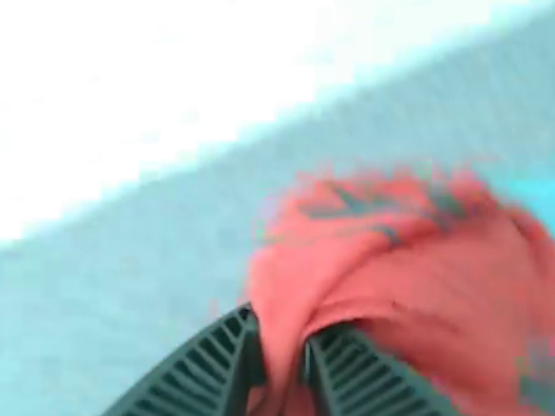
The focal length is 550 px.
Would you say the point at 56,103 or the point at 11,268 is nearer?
the point at 56,103

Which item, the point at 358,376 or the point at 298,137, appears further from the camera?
the point at 298,137

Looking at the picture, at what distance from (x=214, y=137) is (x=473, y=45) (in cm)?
22.1

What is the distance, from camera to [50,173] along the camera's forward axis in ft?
1.468

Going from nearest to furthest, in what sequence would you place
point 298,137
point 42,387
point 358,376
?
point 358,376, point 42,387, point 298,137

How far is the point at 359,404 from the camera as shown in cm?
9.6

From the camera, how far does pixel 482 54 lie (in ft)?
1.403

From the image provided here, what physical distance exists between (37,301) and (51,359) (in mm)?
55

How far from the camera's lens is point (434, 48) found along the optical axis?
0.438 m

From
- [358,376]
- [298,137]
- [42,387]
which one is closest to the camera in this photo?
[358,376]

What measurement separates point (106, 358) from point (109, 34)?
0.741ft

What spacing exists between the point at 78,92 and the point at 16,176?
0.088 metres

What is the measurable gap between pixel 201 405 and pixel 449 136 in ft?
1.125

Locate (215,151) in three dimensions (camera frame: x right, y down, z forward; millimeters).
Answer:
(-51, -46, 461)

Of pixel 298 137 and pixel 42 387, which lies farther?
pixel 298 137

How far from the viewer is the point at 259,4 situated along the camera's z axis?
39.8 centimetres

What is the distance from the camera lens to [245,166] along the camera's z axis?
1.464ft

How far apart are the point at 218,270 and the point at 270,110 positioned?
13.6cm

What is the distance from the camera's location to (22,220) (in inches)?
18.61

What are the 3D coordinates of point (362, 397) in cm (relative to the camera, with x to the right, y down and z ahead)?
(1.5, 3.4, 9.8)

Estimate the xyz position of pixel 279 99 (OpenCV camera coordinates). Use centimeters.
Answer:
(0.2, -8.6, 43.9)

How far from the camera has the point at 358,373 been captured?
10.6 centimetres

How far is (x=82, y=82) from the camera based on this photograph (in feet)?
1.348
